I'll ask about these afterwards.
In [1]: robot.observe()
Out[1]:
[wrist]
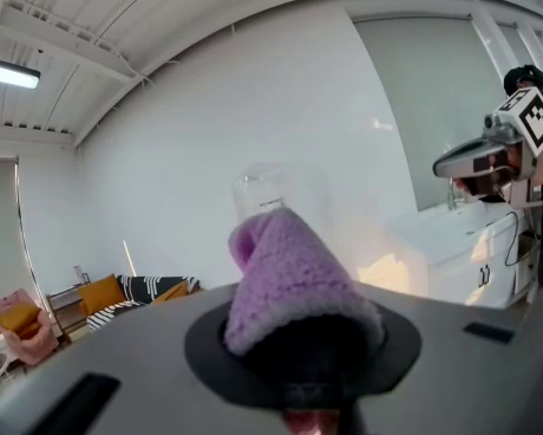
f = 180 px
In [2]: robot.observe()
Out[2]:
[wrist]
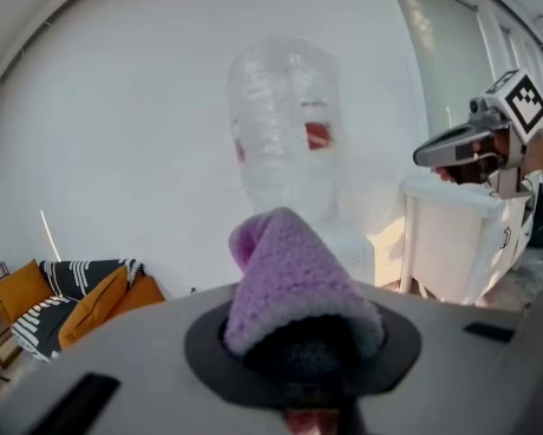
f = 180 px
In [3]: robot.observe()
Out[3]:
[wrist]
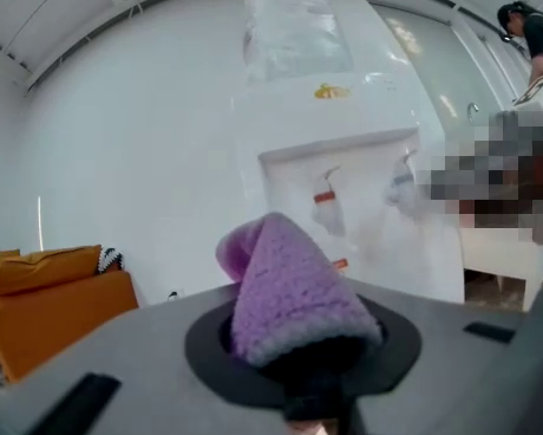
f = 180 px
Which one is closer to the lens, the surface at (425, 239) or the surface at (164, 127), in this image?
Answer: the surface at (425, 239)
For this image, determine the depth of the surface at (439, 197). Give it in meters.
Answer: 0.12 metres
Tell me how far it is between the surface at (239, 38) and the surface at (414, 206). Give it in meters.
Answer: 1.24 metres
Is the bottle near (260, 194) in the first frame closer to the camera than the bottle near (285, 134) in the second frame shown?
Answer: no
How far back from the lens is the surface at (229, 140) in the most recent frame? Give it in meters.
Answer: 0.74 metres
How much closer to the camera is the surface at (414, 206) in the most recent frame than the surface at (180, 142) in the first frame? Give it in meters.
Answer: 1.21 metres
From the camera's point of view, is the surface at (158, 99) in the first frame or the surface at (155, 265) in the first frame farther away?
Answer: the surface at (155, 265) in the first frame
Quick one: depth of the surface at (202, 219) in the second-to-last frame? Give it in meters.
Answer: 0.91 metres
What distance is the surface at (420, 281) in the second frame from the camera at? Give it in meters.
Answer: 0.85 metres
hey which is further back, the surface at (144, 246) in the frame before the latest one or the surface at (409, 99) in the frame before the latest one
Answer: the surface at (144, 246) in the frame before the latest one
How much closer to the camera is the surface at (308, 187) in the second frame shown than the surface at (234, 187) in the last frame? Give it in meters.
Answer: 0.38 metres
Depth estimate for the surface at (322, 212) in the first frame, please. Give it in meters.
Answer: 1.15 metres
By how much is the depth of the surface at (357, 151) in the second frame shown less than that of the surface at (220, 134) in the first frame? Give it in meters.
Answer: 0.51 metres
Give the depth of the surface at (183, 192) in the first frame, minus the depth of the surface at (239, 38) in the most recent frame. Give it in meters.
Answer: 0.75 metres
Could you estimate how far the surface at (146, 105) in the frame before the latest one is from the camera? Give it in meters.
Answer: 0.72 metres
